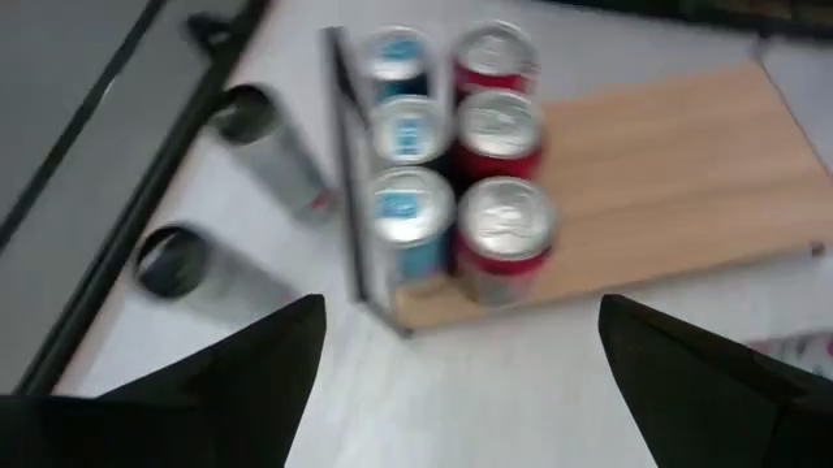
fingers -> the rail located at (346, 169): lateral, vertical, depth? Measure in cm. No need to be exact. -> 5 centimeters to the left, 1 centimeter up and 16 centimeters forward in the gripper frame.
